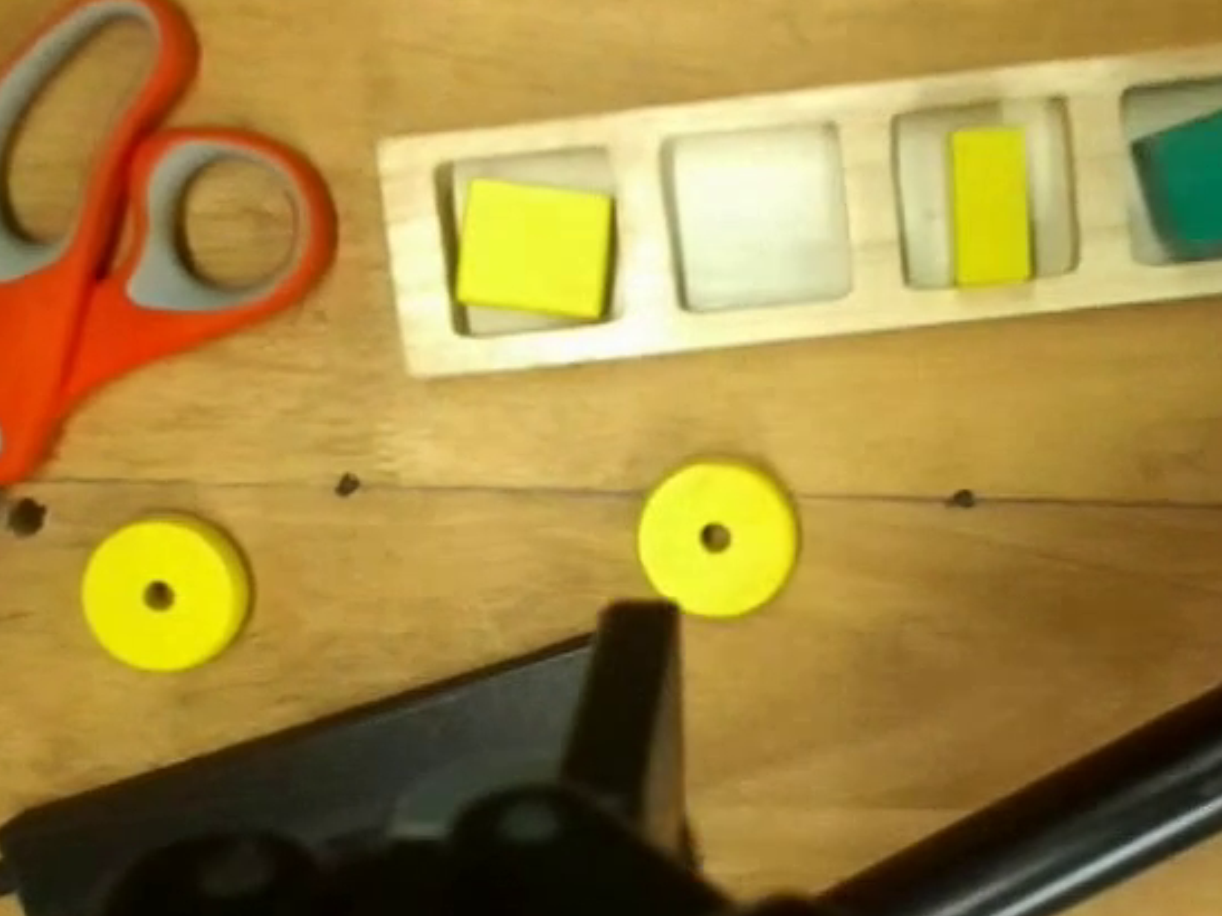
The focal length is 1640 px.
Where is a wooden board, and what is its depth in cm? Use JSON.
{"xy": [1113, 271], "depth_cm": 36.1}
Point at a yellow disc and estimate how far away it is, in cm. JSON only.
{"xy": [159, 588], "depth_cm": 38.4}
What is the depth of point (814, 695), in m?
0.388
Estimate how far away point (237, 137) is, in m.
0.365
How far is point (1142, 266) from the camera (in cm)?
36.1
